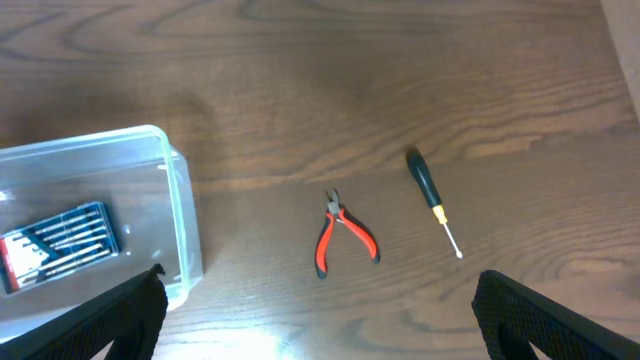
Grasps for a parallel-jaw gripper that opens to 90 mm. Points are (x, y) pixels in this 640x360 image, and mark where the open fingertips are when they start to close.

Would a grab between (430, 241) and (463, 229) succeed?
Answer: No

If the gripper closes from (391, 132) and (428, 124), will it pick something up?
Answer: No

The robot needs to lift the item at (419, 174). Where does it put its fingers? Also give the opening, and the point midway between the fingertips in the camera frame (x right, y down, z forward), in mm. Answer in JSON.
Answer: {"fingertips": [[412, 194], [439, 185]], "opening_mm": 40, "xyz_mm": [146, 15, 437]}

